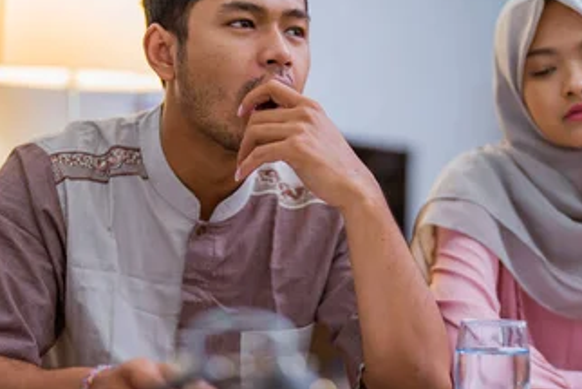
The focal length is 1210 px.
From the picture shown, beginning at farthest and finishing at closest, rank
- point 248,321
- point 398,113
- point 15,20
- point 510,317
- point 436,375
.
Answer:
point 398,113 > point 15,20 > point 510,317 > point 436,375 > point 248,321

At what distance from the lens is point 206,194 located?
1662 mm

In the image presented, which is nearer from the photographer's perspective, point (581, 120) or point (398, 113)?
point (581, 120)

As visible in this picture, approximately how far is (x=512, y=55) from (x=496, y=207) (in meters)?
0.30

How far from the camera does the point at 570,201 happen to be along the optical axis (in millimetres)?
2003

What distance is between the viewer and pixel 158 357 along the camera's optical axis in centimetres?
157

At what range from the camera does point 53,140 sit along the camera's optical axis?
1628mm

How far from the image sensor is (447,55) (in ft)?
18.4

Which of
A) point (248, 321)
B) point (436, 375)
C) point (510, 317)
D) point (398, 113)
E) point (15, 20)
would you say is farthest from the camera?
point (398, 113)

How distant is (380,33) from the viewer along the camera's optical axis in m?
4.89

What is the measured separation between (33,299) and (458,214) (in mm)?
738

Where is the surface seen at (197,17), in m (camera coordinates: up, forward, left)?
(0.24, 1.65, 0.13)

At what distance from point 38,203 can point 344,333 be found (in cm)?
45

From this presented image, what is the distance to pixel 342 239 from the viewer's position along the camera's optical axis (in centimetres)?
172

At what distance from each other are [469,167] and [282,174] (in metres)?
0.38

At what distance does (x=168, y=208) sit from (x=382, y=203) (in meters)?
0.30

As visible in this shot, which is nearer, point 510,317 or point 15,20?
point 510,317

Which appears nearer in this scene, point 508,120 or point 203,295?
point 203,295

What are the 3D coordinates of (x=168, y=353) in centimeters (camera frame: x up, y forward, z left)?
(-21, 157, 16)

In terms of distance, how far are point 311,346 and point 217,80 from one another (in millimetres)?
398

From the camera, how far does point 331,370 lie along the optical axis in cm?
115

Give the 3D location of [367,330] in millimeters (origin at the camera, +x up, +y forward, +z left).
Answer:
(-169, 1496, -96)

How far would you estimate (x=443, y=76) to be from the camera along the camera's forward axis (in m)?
5.54
